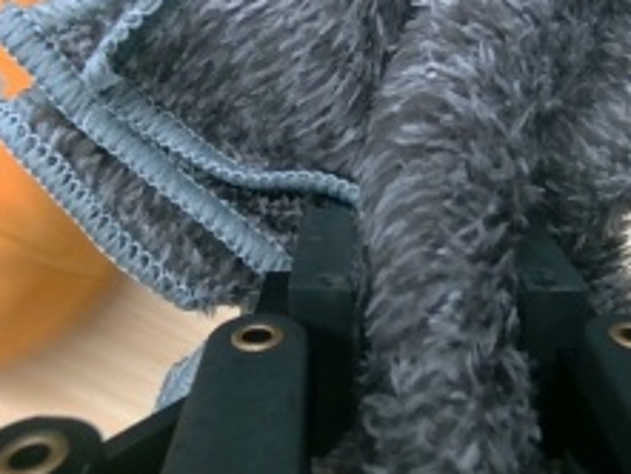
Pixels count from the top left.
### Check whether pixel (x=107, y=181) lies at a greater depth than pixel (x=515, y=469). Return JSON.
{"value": true}

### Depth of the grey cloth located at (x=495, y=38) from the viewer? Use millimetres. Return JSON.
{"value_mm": 82}

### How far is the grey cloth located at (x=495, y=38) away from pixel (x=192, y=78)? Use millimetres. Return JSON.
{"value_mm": 43}

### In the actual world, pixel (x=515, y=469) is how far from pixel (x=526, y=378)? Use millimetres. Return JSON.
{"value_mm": 10}

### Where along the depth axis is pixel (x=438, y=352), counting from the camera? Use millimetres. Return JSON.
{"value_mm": 73}

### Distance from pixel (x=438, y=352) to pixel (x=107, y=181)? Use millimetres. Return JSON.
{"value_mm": 53}

